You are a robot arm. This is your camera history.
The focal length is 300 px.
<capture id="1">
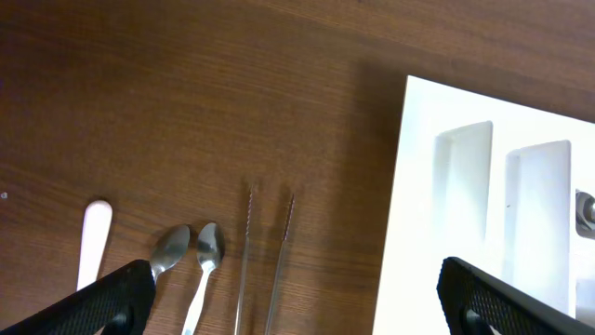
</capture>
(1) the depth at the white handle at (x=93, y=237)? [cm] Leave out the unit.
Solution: 26.7
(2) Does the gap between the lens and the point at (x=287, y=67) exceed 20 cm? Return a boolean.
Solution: true
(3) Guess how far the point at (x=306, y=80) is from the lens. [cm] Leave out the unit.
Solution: 32.7
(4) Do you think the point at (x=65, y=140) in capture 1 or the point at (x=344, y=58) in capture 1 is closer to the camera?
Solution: point at (x=65, y=140) in capture 1
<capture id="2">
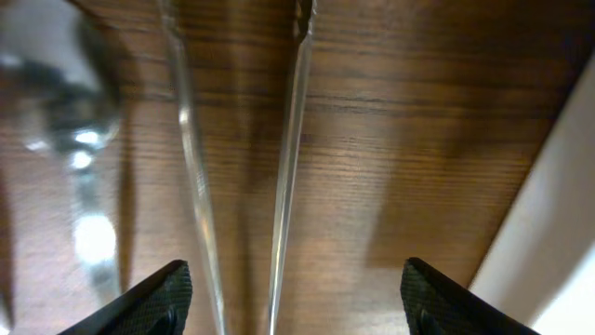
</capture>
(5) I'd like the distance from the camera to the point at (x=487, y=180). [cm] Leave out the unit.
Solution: 12.8
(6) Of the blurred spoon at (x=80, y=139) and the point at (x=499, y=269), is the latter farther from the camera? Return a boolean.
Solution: true
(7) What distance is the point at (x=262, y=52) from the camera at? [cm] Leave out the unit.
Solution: 9.5
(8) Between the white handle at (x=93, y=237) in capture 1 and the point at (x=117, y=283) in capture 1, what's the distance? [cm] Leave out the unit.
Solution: 23.5
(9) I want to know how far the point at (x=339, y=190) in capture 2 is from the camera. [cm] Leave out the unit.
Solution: 12.2
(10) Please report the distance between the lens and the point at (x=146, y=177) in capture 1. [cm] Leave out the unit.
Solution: 28.6
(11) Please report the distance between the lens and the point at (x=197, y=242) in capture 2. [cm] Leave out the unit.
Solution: 12.6
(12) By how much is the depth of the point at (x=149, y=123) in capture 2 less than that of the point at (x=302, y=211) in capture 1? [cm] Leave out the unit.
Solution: 19.6
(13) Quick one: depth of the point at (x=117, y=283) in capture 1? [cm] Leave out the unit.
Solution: 7.8
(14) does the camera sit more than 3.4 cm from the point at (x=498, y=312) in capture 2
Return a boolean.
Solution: true
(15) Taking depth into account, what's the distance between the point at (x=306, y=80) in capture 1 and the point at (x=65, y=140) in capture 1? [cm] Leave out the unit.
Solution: 24.5
